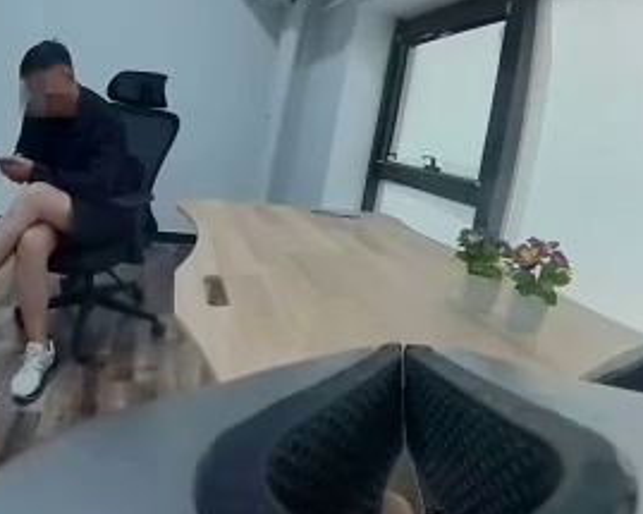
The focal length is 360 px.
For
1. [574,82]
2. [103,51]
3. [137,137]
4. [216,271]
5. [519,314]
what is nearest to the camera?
[519,314]

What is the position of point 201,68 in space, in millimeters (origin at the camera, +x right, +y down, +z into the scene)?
(-918, -1323, 2385)

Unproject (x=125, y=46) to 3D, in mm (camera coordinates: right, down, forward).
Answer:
(-1428, -1369, 2152)

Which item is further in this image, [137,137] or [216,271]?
[137,137]

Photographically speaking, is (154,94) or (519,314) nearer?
(519,314)

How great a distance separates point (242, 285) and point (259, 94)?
2.385 metres

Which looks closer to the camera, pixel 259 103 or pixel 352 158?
pixel 352 158

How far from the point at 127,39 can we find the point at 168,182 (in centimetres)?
106.0

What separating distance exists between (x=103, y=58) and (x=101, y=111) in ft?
4.253

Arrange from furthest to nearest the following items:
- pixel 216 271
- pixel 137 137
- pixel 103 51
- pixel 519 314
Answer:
pixel 103 51, pixel 137 137, pixel 216 271, pixel 519 314

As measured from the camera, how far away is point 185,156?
2586 millimetres

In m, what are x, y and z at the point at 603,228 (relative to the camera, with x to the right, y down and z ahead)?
(0.858, -0.052, 0.905)

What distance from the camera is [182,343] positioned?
1.666 metres

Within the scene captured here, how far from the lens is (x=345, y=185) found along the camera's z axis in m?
1.967

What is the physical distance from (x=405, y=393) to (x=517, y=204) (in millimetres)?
1313

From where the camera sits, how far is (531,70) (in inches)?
41.23

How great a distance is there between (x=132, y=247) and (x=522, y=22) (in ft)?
5.786

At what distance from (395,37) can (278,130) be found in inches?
38.65

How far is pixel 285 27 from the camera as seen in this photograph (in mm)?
2156

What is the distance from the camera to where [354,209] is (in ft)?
6.700

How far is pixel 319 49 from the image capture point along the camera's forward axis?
2.122 meters

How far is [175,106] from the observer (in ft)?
7.965

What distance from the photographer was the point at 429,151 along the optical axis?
1648 mm
